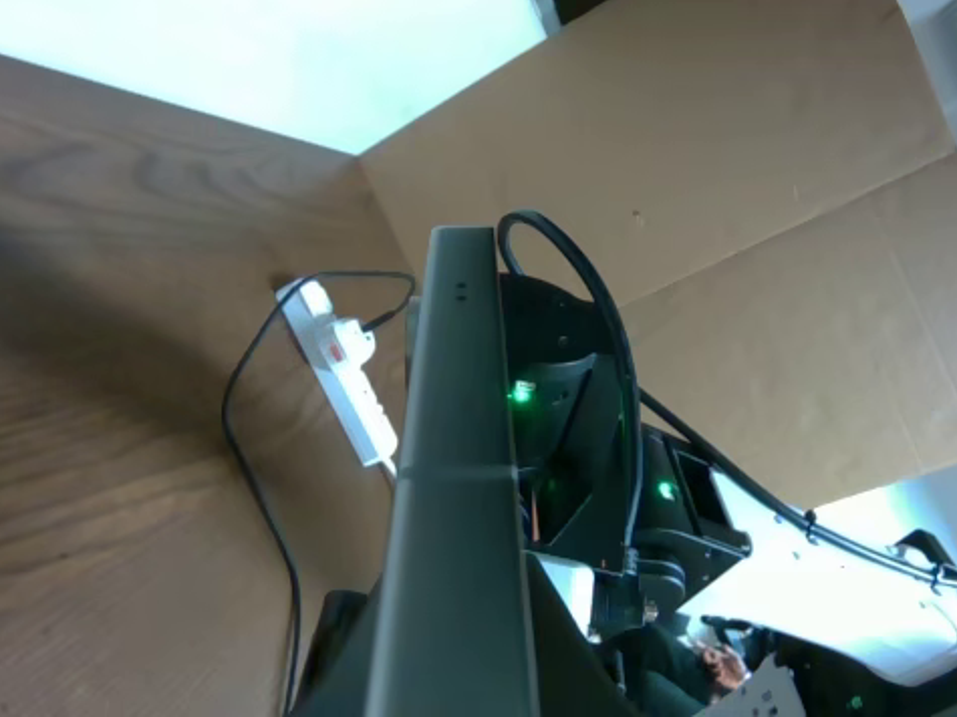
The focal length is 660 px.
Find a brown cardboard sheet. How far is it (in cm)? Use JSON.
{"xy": [845, 351], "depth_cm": 92.3}
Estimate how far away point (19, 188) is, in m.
0.436
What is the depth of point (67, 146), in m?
0.493
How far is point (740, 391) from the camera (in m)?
0.967
